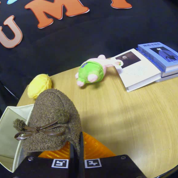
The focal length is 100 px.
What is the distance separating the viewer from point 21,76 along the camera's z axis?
0.822 meters

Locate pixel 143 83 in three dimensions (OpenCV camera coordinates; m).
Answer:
(0.225, -0.028, 0.364)

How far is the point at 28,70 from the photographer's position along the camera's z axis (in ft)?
2.550

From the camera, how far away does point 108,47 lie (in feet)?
2.106

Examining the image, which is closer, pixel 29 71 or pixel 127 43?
pixel 127 43

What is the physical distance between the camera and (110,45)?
2.072 ft

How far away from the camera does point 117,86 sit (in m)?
0.435

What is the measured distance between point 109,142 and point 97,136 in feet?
0.158

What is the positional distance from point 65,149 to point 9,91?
120.2 centimetres

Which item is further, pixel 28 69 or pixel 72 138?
pixel 28 69

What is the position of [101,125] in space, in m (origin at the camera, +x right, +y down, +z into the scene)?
(0.048, 0.147, 0.331)

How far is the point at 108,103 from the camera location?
0.390 meters

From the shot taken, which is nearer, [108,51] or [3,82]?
[108,51]

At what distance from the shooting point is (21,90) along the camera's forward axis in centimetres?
93.5

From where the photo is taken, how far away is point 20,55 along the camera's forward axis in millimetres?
652

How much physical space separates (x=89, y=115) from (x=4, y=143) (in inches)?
15.67

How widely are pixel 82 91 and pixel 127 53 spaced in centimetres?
36.2
